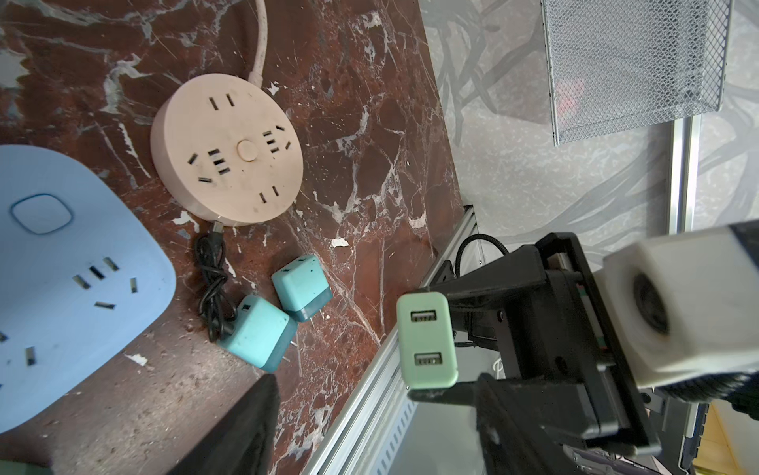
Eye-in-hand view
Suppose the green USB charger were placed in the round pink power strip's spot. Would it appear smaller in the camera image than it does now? yes
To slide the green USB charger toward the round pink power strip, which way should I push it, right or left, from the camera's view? left
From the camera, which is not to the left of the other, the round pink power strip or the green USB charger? the green USB charger
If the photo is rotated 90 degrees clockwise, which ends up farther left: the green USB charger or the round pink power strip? the green USB charger
